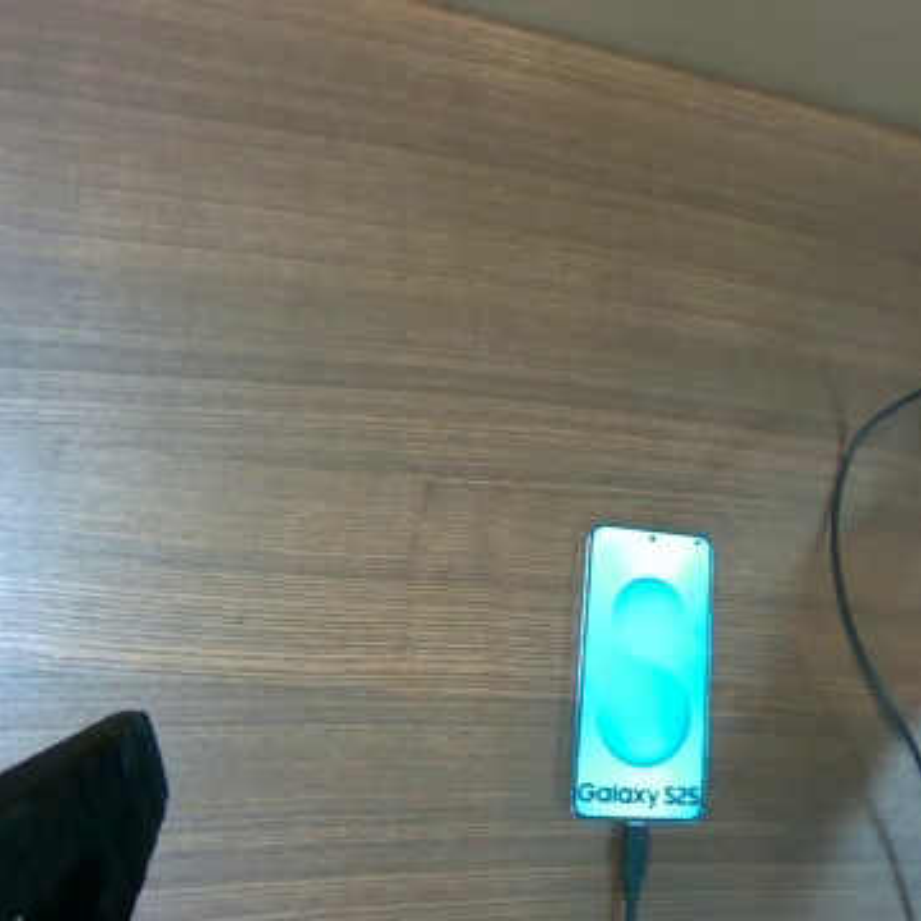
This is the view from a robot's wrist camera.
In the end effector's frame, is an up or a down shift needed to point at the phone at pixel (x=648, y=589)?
It's down.
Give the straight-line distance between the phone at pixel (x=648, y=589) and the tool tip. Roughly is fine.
Close to 344 mm.
